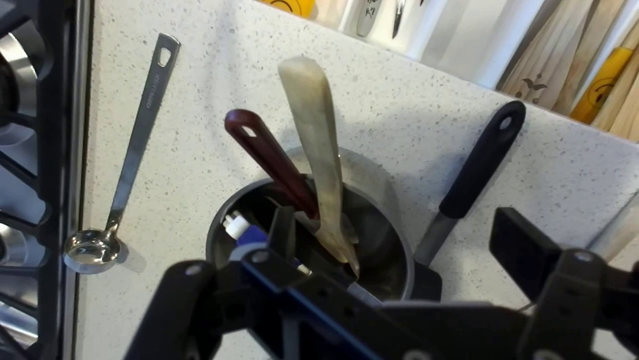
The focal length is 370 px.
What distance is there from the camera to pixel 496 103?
327 millimetres

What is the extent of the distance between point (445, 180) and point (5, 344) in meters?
0.614

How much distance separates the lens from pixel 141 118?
1.276 ft

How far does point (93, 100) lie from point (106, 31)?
0.076 m

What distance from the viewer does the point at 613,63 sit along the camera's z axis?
422 millimetres

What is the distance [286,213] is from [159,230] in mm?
355

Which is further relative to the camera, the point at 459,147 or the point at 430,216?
the point at 430,216

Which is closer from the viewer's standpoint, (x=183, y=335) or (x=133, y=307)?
(x=183, y=335)

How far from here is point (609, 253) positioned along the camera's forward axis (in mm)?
356

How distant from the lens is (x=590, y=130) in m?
0.324

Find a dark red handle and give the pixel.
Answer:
(269, 160)

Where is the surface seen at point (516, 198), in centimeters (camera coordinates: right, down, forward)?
(19.1, 1.7, 36.0)

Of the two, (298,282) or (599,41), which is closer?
(298,282)

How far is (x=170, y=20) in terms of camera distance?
1.123ft

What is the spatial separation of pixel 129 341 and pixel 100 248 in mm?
186

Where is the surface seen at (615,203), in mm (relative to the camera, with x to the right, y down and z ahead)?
(277, 21, 347)

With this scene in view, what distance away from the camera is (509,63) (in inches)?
16.62

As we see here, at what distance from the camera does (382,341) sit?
0.073 meters
